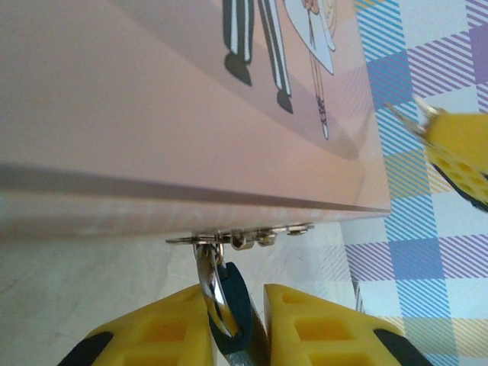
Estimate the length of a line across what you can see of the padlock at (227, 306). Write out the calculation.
True size ≈ 1.0 cm
Edges: (208, 315), (249, 298)
Apparent size = √((249 − 208)² + (315 − 298)²) = 44 px
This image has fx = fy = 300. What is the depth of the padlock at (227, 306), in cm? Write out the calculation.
Depth = focal length × true size ÷ apparent size = 300 × 1.0 ÷ 44 = 6.8 cm
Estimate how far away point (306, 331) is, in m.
0.071
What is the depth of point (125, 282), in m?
0.127
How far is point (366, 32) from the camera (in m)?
0.530
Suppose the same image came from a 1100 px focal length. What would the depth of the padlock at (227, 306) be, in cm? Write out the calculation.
Depth = focal length × true size ÷ apparent size = 1100 × 1.0 ÷ 44 = 25.0 cm
